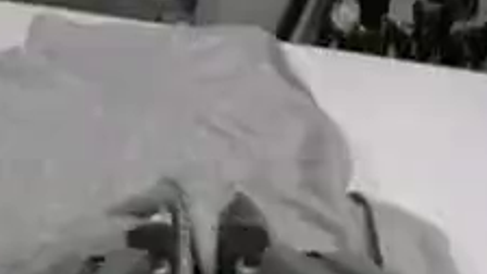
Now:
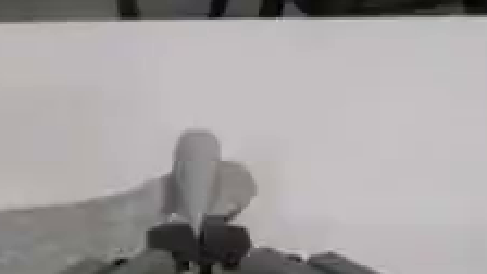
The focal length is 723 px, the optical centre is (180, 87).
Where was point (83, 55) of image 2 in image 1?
[167, 38]
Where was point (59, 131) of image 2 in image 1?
[151, 64]
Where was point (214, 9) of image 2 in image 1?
hidden
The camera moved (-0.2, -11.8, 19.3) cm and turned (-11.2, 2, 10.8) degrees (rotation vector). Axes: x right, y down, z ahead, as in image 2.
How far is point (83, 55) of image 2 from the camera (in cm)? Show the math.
Match in image 1: (167, 38)
Lens distortion: small
Corrected for the turn = (167, 38) rotated by (11.2, -2, -10.8) degrees = (118, -101)
Shift in y = -101 - 55 = -156 px
Pixels from centre = -101 - 87 = -188 px
Depth = (focal length * move down - pixels from centre * move ahead) / shift = (723 * (-11.8) - (-188) * 19.3) / (-156) = (-8531.4 - (-3628.4)) / (-156) = -4903 / (-156) = 31.4 cm
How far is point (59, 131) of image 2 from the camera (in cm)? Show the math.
Match in image 1: (151, 64)
Lens distortion: small
Corrected for the turn = (151, 64) rotated by (11.2, -2, -10.8) degrees = (107, -71)
Shift in y = -71 - 131 = -202 px
Pixels from centre = -71 - 87 = -158 px
Depth = (focal length * move down - pixels from centre * move ahead) / shift = (723 * (-11.8) - (-158) * 19.3) / (-202) = (-8531.4 - (-3049.4)) / (-202) = -5482 / (-202) = 27.1 cm
